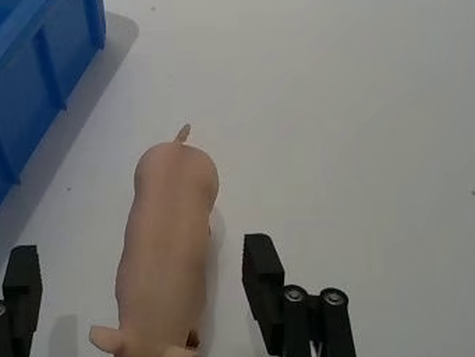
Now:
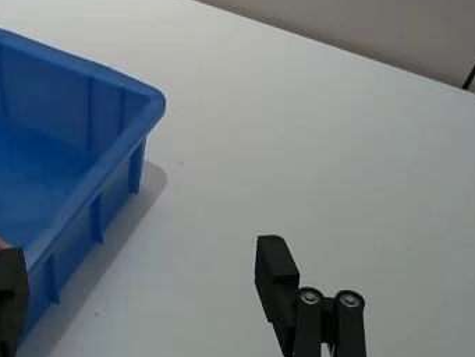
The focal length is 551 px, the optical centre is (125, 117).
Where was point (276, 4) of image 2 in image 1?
out of view
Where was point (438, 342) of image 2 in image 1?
out of view
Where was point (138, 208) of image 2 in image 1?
[106, 65]
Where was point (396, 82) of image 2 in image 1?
out of view
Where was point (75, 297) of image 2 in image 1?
[41, 174]
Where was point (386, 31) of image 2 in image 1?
out of view
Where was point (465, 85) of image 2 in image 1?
out of view
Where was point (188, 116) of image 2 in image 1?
out of view
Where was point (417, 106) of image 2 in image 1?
out of view
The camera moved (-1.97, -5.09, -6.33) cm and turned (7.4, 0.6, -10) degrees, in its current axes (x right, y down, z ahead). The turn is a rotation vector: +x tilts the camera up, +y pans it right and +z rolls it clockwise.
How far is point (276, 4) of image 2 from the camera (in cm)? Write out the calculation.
Same point in image 1: out of view, so can't triangulate
Depth by eye ≈ 53.8 cm
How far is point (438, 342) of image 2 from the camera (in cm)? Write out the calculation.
Same point in image 1: out of view, so can't triangulate
Depth by eye ≈ 29.9 cm
